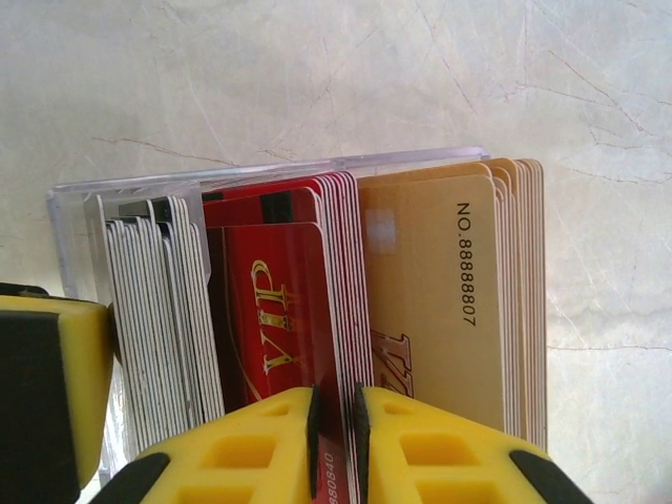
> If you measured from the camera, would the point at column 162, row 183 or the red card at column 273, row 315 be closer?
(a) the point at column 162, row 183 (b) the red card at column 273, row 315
b
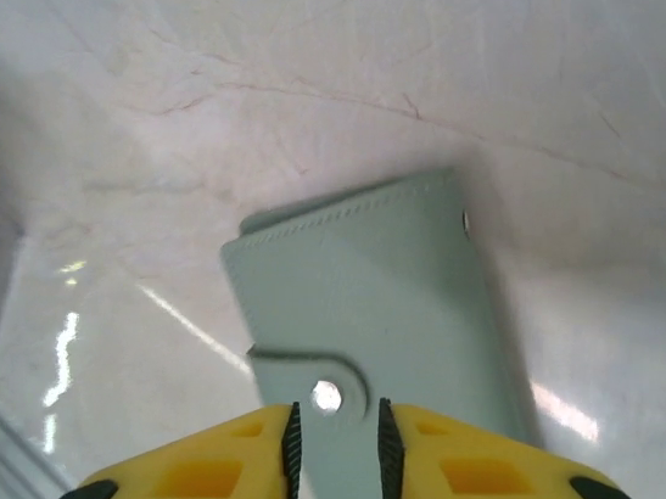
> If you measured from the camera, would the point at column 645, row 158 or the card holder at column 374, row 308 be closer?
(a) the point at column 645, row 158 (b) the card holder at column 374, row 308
a
